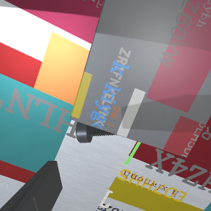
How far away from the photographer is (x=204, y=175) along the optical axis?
214 mm

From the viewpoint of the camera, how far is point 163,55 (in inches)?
4.82

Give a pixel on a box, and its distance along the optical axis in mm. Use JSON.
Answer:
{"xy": [180, 27], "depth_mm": 114}

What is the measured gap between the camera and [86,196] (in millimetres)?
250

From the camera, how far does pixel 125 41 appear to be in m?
0.123

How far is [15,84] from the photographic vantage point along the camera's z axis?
205 mm

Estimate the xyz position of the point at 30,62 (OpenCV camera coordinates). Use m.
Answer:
(-0.063, -0.038, 0.194)

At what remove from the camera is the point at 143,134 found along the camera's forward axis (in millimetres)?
147

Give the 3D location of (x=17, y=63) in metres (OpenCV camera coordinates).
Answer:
(-0.075, -0.037, 0.197)

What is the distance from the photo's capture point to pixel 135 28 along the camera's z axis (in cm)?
11.9

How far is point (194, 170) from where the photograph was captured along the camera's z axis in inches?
8.38
